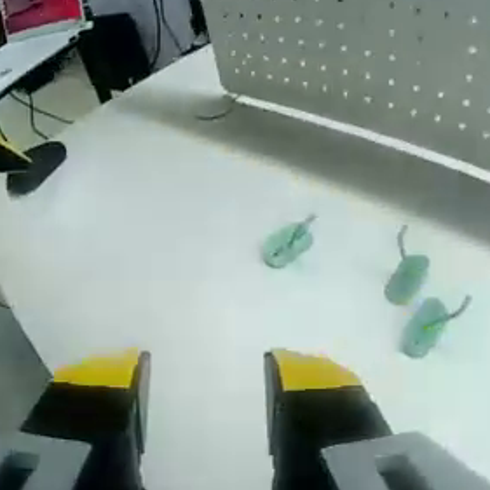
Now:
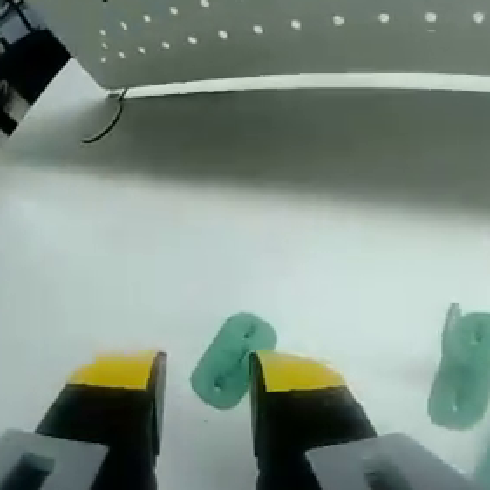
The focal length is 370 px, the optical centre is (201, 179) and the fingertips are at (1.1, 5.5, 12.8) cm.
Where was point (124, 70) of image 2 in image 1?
[250, 84]
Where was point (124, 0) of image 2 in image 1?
[275, 43]
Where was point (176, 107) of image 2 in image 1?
[276, 120]
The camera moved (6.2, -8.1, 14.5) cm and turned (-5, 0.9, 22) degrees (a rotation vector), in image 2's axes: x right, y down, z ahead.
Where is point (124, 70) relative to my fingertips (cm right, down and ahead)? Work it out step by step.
Same point in image 1: (250, 84)
Lens distortion: small
Corrected for the turn = (250, 84) rotated by (5, -0.9, -22) degrees = (199, 39)
Disparity in x = 199 - 124 = 75 px
Pixels from centre = 199 - 201 = -2 px
Depth = (focal length * move right - pixels from centre * move ahead) / disparity = (370 * 6.2 - (-2) * 14.5) / 75 = (2294 - (-29)) / 75 = 2323 / 75 = 31.0 cm
Right of the camera ~ -6.7 cm
Down from the camera ~ -9.5 cm
From the fingertips = (right, down, depth) - fingertips = (-6.7, -9.5, 31.0) - (1.1, 5.5, 12.8) = (-7.8, -15.0, 18.2) cm
If I closed now, would that point be between the fingertips? no
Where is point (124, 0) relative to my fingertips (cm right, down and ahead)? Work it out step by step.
Same point in image 1: (275, 43)
Lens distortion: too large to triangulate
Depth by eye ~ 23.3 cm
Right of the camera ~ -5.3 cm
Down from the camera ~ -12.5 cm
From the fingertips = (right, down, depth) - fingertips = (-5.3, -12.5, 23.3) - (1.1, 5.5, 12.8) = (-6.4, -18.0, 10.5) cm
If I closed now, would that point be between the fingertips? no
